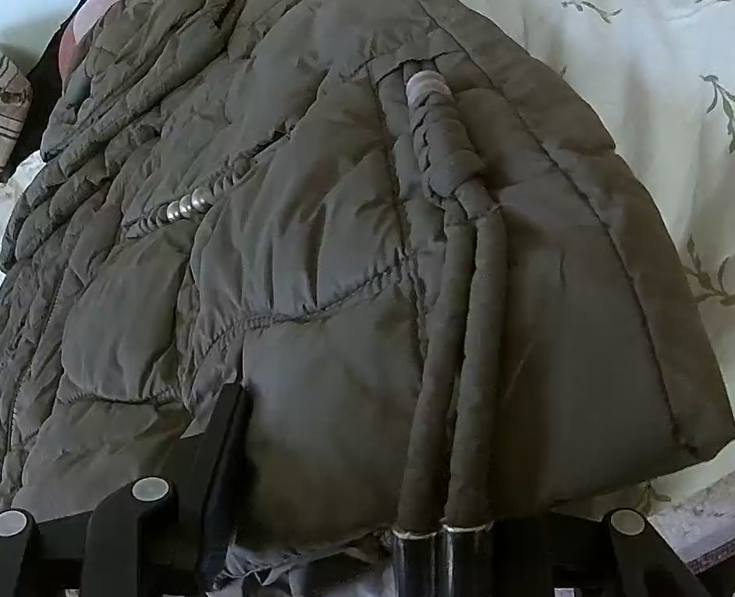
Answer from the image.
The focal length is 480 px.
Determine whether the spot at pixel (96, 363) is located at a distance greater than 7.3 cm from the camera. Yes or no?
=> yes
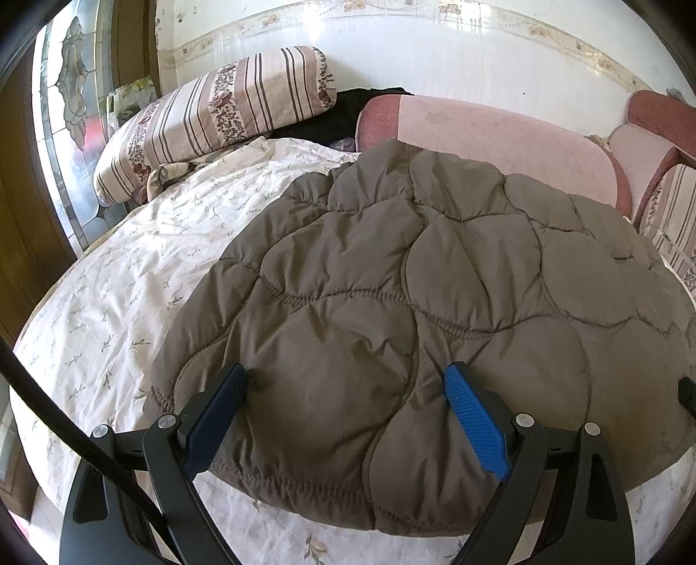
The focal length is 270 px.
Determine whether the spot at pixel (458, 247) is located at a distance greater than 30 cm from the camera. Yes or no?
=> no
